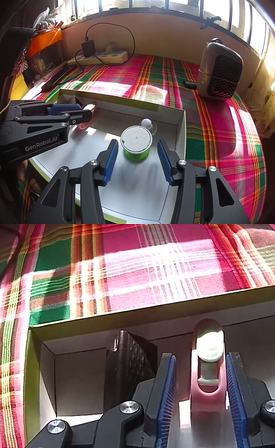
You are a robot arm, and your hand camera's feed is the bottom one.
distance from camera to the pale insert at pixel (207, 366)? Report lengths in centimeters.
12.0 centimeters
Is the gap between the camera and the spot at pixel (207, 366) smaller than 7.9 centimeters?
no
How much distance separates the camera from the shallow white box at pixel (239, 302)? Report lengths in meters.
0.129 meters
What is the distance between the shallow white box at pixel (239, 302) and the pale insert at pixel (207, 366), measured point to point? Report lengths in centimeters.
4.2 centimeters
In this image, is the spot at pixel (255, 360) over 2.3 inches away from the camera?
yes
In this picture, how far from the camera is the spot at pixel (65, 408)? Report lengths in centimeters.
14.0 centimeters
